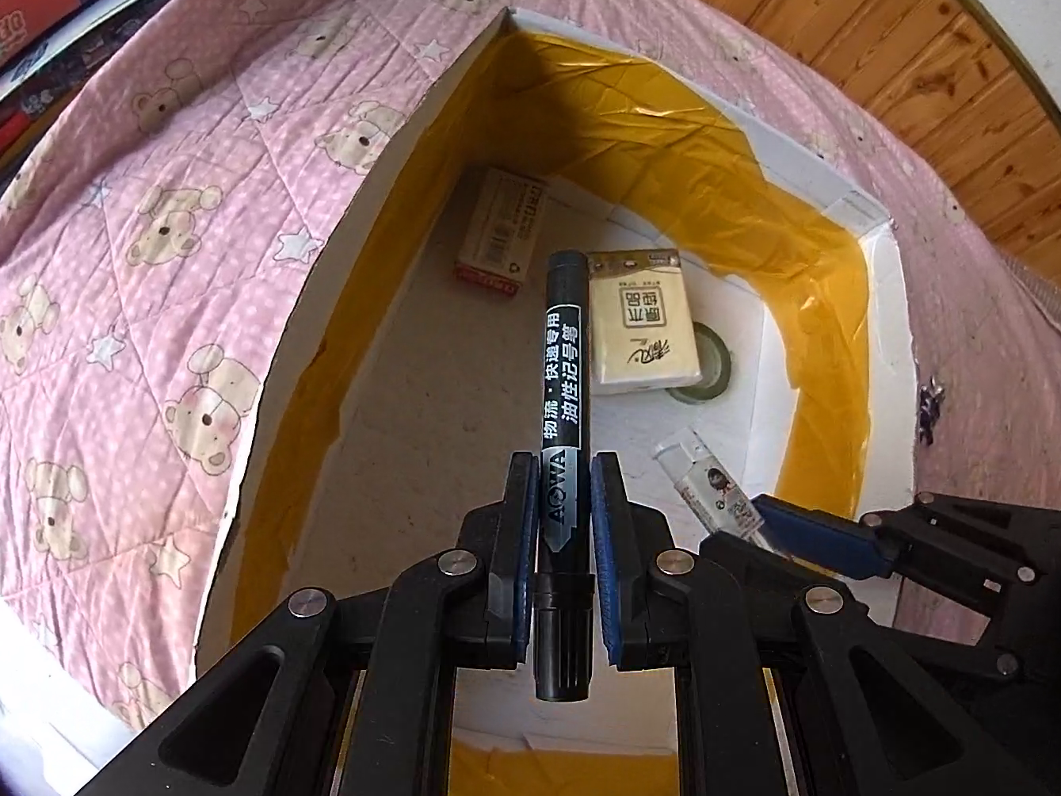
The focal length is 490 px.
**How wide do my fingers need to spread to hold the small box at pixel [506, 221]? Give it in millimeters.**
Around 37 millimeters, I'd say.

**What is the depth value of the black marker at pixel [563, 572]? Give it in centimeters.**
It's roughly 10.8 centimeters from the lens.

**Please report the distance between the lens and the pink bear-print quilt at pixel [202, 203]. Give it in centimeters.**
The camera is 22.5 centimeters from the pink bear-print quilt at pixel [202, 203].

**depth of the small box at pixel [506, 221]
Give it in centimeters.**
It's roughly 26.0 centimeters from the lens.

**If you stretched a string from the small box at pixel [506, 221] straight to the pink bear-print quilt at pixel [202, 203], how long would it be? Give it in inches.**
Approximately 7.4 inches.

